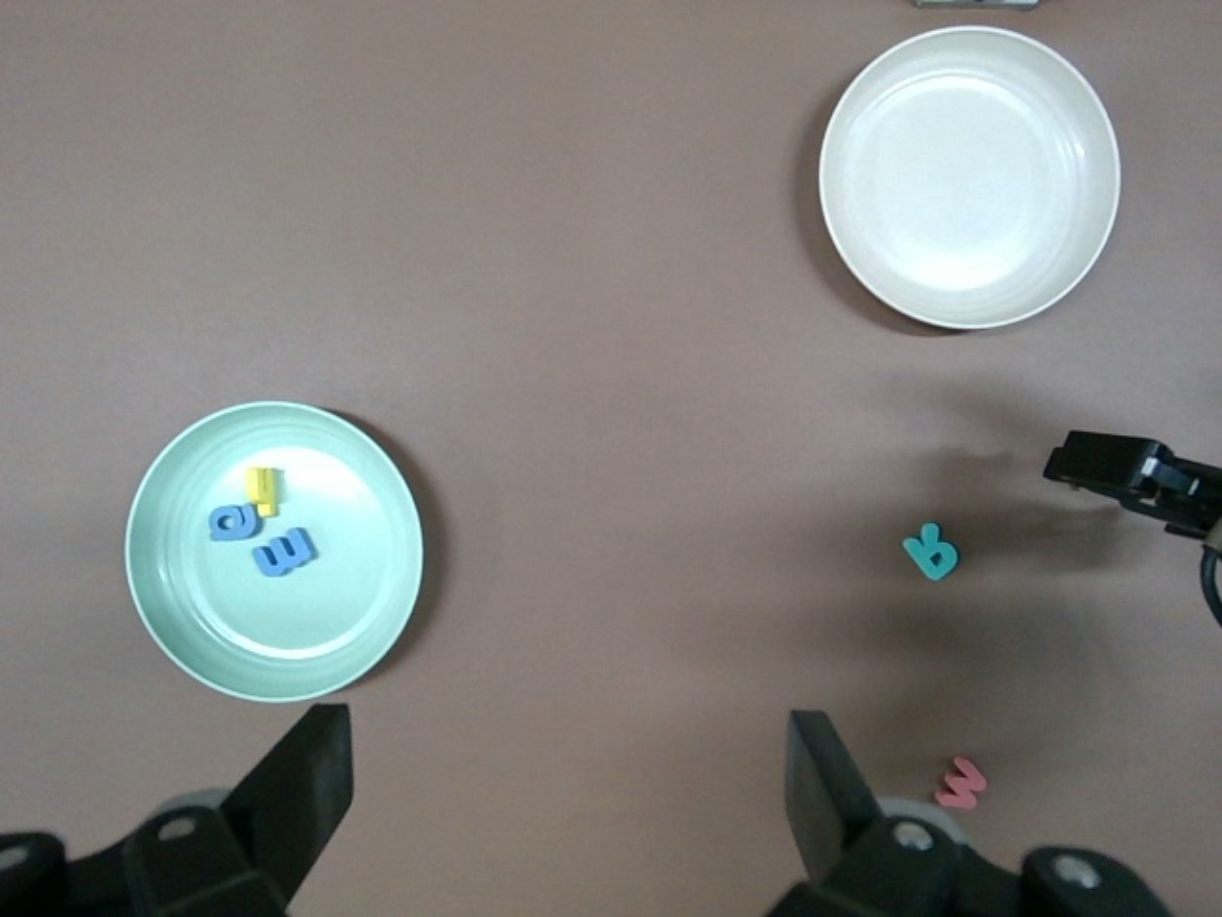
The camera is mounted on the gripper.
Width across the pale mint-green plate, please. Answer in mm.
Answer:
198
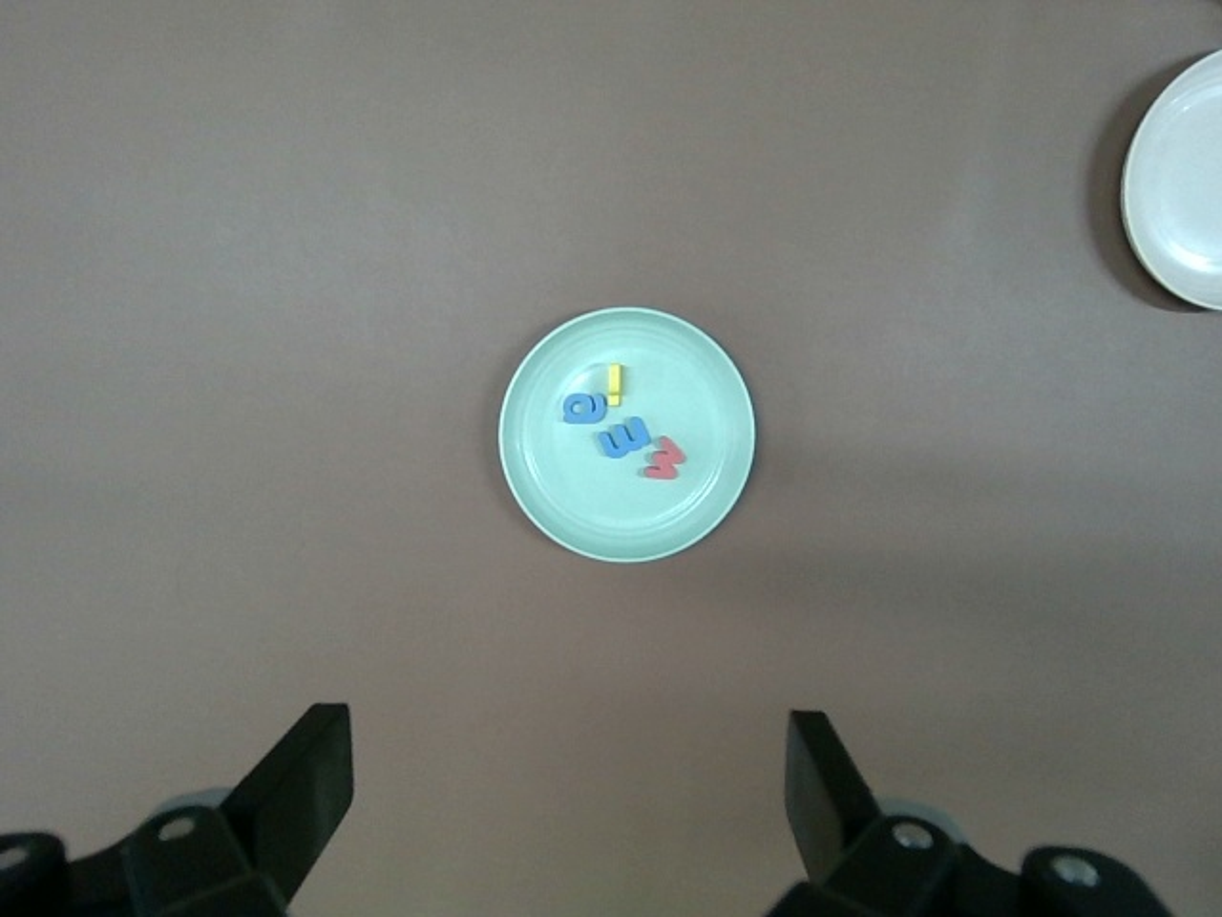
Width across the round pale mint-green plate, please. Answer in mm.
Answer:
199
